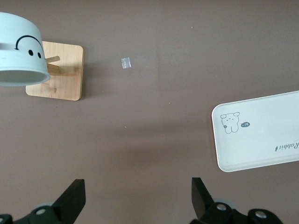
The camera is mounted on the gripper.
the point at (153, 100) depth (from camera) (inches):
22
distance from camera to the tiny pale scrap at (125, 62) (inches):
21
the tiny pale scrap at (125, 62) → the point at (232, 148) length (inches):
17
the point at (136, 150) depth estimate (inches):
22
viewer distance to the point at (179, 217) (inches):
24
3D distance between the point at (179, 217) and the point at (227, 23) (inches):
25
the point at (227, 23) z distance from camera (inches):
21
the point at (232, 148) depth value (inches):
22
